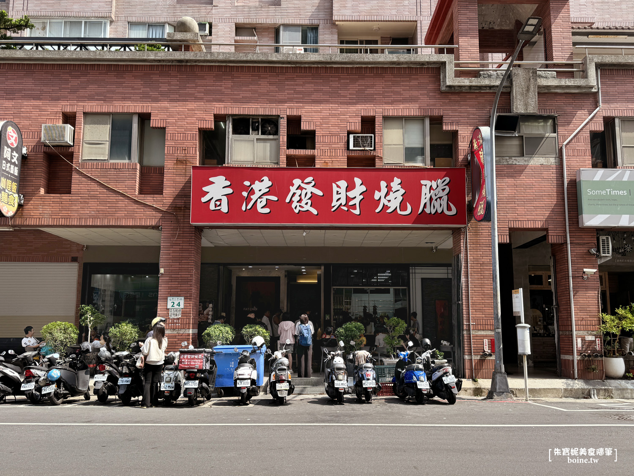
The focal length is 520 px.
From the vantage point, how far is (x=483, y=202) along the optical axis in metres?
14.4

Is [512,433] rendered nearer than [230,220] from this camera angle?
Yes

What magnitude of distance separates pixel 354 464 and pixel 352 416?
12.9ft

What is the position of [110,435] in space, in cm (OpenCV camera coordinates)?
(-331, 316, 828)

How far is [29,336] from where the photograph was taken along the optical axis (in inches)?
653

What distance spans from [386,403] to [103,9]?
22385 mm

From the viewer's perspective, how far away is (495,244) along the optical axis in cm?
1400

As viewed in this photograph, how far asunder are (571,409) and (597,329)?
463cm

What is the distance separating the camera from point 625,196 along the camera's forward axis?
50.2ft

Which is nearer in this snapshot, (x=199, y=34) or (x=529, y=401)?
(x=529, y=401)

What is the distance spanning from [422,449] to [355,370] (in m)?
5.51

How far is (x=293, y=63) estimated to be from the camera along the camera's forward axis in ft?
54.0

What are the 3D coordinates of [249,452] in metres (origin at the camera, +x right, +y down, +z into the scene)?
(-0.93, 2.94, 7.09)

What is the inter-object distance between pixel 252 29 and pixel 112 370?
18.2m

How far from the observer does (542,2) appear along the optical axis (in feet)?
57.3

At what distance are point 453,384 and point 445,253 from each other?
9635 millimetres

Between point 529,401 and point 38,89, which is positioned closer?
point 529,401

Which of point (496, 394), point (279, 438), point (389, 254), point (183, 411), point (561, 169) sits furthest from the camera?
point (389, 254)

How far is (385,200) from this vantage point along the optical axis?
15.7 meters

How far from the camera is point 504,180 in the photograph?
52.6ft

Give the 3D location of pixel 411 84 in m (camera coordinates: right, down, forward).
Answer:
(3.05, -4.92, 16.61)

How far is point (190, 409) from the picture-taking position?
11508 mm

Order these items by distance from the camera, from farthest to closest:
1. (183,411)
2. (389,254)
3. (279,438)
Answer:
(389,254) > (183,411) > (279,438)
